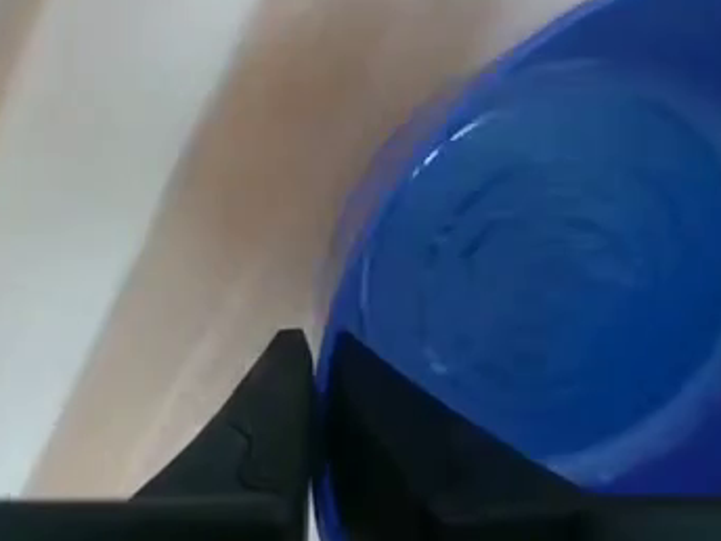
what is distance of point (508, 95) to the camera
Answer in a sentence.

The estimated depth of point (508, 95) from the camera is 12.8 cm.

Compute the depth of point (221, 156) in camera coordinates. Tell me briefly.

The range from the camera to point (221, 156) is 12.6 cm.

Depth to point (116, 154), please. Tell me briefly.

Point (116, 154) sits 12.2 cm from the camera.

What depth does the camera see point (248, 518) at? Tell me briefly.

Judging by eye, point (248, 518) is 3.5 cm from the camera.

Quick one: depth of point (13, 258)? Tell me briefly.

The distance between the lens and point (13, 258) is 12.6 cm.

